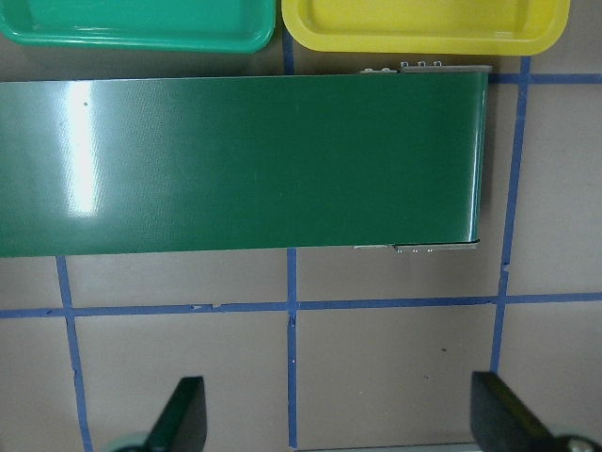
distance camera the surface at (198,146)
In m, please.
roughly 0.378 m
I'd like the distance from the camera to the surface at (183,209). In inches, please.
roughly 15.3 in
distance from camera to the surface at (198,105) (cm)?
roughly 37.0 cm
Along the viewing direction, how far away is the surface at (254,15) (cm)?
roughly 40.7 cm
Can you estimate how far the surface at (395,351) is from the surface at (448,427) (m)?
roughly 0.128 m
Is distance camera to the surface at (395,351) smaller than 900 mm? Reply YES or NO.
YES
